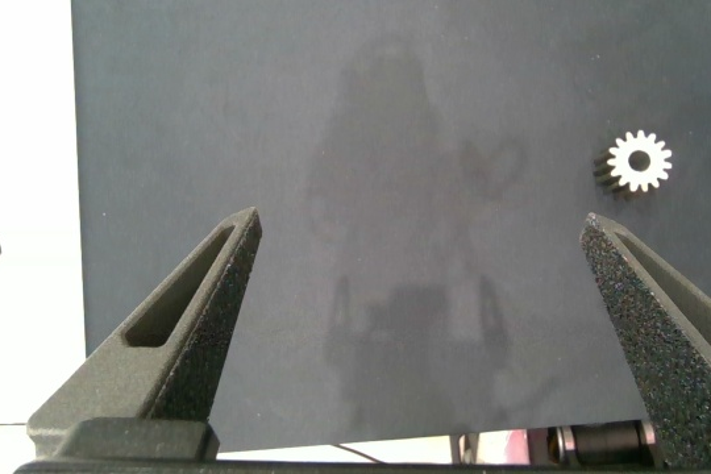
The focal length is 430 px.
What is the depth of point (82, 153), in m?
0.340
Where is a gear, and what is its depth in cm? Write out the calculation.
Location: (632, 166)
Opposite edges: (612, 190), (657, 142)
Size in the image = √((657 − 612)² + (190 − 142)²) = 66 px
True size ≈ 4.2 cm
Distance from the camera = focal length × true size ÷ size in the image = 430 × 4.2 ÷ 66 = 27.4 cm
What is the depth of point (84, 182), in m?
0.337
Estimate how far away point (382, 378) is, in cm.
31.4
